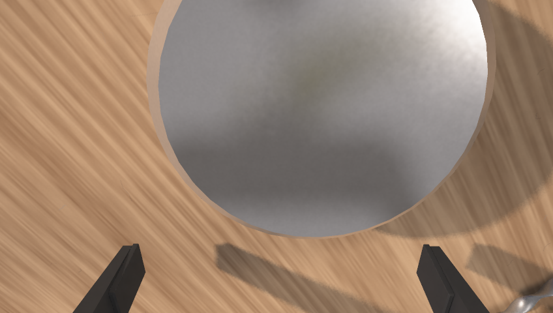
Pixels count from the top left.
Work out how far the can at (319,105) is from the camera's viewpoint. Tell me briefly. Around 8.6 cm.
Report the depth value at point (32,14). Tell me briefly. 11.0 cm from the camera.
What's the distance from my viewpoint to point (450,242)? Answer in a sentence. It's roughly 14.8 cm from the lens.
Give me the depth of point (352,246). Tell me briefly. Estimated at 14.9 cm.
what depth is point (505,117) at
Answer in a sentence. I'd estimate 12.5 cm.
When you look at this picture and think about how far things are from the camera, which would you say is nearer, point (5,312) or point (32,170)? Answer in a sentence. The closer one is point (32,170).
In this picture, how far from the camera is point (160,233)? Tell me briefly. Somewhere near 14.6 cm.
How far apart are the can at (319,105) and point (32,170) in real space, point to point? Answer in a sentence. I'd say 11.1 cm.
